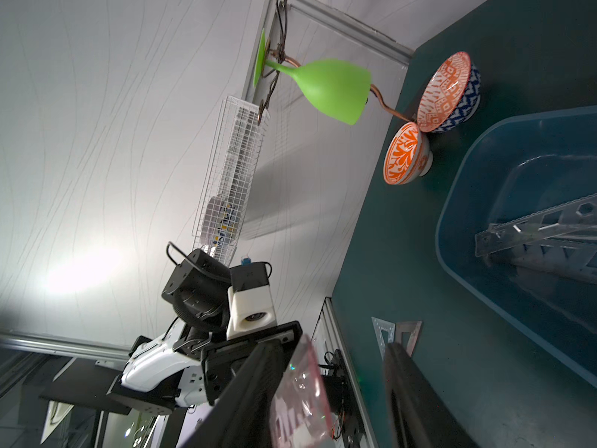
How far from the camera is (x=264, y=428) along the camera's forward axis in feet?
0.247

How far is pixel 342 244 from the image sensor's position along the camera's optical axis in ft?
2.492

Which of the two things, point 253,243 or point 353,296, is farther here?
point 253,243

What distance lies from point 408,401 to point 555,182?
30.1 centimetres

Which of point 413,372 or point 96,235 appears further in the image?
point 96,235

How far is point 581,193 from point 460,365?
21.3 centimetres

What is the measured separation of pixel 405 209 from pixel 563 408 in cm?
34.6

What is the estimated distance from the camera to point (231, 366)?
0.243 metres

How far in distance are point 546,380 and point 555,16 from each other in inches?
15.44

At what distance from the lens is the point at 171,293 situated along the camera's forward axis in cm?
28.9

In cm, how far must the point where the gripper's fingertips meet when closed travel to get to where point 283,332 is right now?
17.8

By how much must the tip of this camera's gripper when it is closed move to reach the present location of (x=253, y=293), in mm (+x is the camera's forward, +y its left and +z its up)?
(128, 47, -7)

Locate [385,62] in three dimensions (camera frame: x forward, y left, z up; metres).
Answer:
(0.645, -0.233, 0.402)

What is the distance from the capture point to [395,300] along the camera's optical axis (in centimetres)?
44.4

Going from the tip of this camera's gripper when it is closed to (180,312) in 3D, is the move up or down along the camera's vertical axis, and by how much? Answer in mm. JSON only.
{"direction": "down", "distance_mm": 41}

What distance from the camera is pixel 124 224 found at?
2.285 feet

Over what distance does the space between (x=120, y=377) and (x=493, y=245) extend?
587 mm

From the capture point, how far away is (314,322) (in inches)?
32.24

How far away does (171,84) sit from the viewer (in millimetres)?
630

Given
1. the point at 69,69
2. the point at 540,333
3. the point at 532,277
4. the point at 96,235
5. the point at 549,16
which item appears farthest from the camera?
the point at 96,235

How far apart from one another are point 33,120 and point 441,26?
3.096ft

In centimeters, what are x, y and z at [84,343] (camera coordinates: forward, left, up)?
(76.4, 59.5, -31.1)

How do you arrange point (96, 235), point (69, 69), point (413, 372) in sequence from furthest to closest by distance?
point (96, 235) → point (69, 69) → point (413, 372)

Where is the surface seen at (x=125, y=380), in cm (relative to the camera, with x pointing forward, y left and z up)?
(43.5, 27.6, -23.5)

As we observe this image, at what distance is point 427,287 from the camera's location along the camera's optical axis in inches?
14.87

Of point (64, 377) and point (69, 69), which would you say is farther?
point (64, 377)

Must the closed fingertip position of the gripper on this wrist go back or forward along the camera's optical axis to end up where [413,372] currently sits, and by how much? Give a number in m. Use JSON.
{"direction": "back", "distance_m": 0.019}
